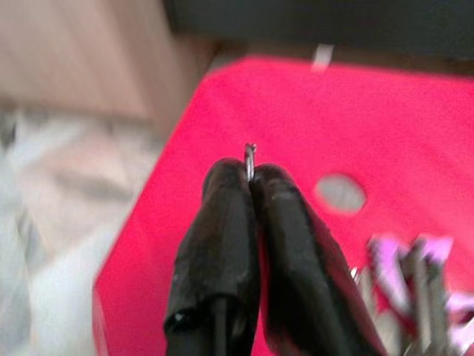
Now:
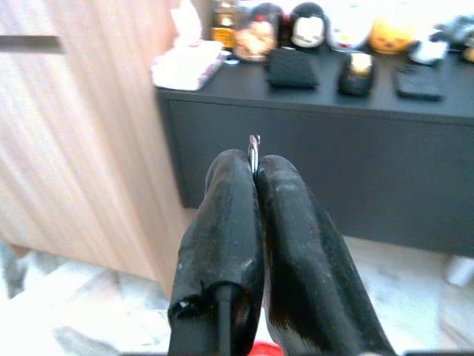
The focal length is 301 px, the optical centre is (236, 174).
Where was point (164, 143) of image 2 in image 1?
out of view
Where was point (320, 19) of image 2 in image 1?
out of view
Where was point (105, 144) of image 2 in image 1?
out of view
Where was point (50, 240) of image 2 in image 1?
[29, 81]
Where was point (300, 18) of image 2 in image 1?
out of view
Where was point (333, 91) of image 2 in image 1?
out of view
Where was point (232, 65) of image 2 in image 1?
out of view
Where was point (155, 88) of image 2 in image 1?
out of view
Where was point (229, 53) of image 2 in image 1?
out of view
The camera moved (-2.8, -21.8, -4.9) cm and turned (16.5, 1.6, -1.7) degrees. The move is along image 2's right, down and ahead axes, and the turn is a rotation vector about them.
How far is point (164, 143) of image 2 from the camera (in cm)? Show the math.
Match in image 1: out of view, so can't triangulate
Depth by eye ≈ 70.7 cm
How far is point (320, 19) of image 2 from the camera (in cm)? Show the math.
Match in image 1: out of view, so can't triangulate
Depth by eye ≈ 74.9 cm
